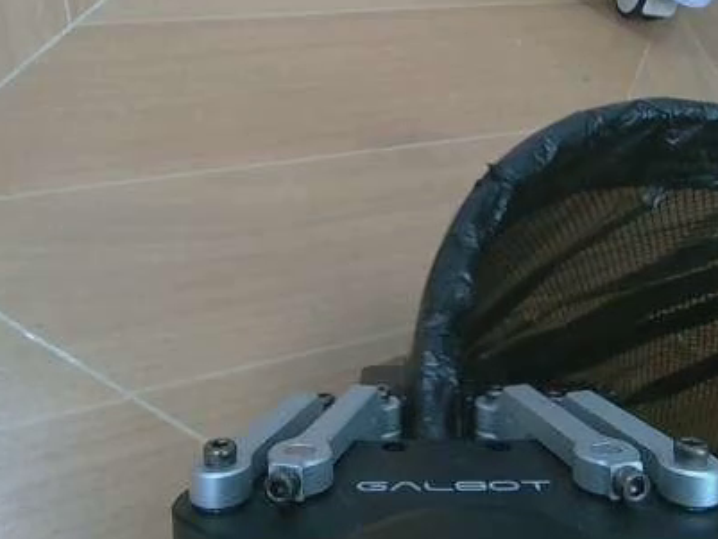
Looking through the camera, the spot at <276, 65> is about 547 millimetres away.
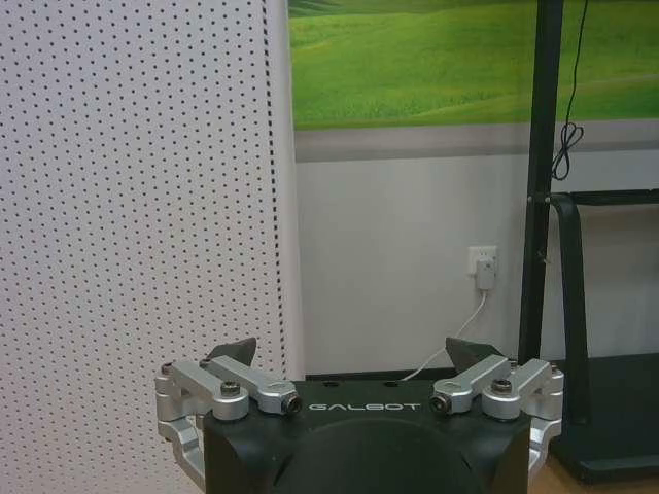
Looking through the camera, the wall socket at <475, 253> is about 1175 millimetres away.
